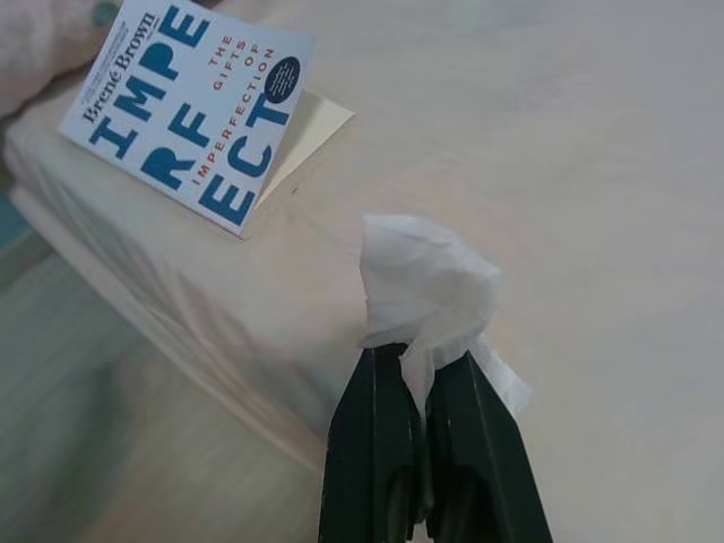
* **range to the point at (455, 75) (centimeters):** 37
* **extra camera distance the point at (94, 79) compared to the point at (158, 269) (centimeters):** 5
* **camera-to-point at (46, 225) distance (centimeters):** 42
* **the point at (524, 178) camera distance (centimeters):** 30
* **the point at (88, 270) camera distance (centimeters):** 41
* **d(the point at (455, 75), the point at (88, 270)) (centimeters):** 36
